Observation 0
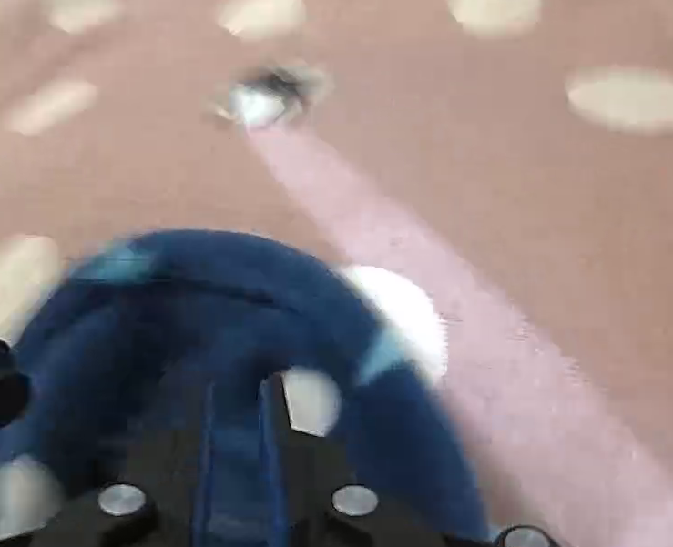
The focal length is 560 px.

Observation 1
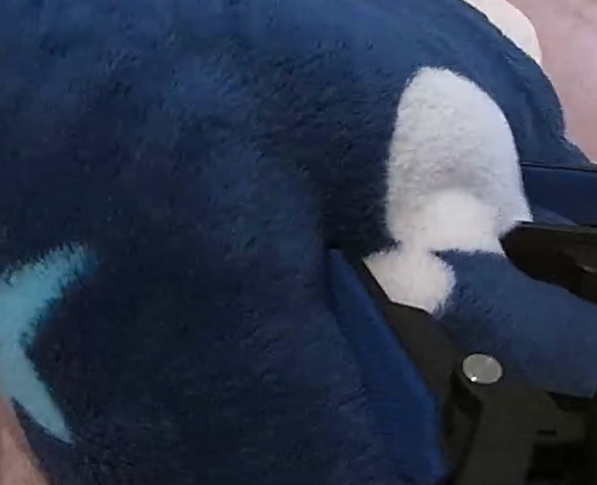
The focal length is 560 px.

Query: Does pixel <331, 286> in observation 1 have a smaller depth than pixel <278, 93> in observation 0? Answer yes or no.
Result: yes
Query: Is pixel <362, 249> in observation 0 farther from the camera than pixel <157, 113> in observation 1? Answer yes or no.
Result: yes
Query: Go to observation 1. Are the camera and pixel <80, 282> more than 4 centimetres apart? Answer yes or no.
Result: yes
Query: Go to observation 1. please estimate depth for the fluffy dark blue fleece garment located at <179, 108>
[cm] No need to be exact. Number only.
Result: 10
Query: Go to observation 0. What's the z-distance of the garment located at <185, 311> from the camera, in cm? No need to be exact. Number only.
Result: 20
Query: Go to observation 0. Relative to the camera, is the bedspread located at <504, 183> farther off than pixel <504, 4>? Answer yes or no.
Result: no
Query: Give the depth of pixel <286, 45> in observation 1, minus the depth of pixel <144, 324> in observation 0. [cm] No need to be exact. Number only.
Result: -10
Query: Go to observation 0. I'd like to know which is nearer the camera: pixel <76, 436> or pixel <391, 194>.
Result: pixel <76, 436>
